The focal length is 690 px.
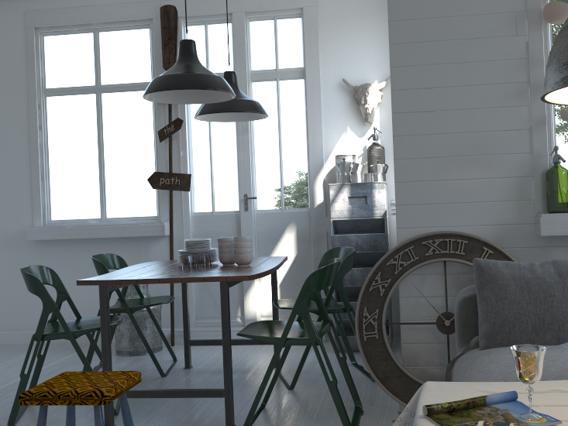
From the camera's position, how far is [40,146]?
24.2 feet

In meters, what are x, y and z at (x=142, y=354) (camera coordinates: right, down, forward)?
(-1.31, 1.31, 6.48)

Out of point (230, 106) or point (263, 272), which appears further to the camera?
point (230, 106)

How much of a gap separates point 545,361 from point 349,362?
2686 mm

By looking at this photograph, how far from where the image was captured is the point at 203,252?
5.06 metres

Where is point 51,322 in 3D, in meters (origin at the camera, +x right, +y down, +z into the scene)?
(-1.67, 0.79, 5.04)

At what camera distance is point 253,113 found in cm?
630

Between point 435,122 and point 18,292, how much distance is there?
5064 millimetres

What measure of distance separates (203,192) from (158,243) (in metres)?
0.70

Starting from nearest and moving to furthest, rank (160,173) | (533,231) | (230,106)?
(533,231), (230,106), (160,173)

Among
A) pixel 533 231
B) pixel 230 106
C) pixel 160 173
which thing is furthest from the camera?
pixel 160 173

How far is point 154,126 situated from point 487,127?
154 inches

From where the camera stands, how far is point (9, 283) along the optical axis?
743 cm

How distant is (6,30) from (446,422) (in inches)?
273

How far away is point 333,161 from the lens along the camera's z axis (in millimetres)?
6803

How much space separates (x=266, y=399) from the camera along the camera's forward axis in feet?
15.1

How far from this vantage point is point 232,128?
704 centimetres

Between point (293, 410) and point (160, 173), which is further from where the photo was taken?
point (160, 173)

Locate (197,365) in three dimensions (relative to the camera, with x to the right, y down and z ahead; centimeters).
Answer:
(-74, 131, 593)

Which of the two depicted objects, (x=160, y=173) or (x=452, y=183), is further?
(x=160, y=173)

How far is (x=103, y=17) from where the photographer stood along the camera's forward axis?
23.6 feet

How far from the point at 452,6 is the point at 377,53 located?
2.43m

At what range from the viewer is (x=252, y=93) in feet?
22.9
